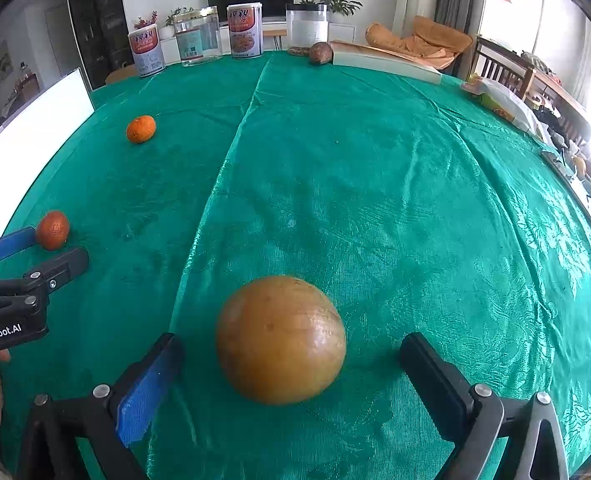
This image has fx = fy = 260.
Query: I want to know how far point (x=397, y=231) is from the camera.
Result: 146 millimetres
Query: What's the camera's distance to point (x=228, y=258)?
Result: 133 millimetres
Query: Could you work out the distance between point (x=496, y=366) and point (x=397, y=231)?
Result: 101 millimetres
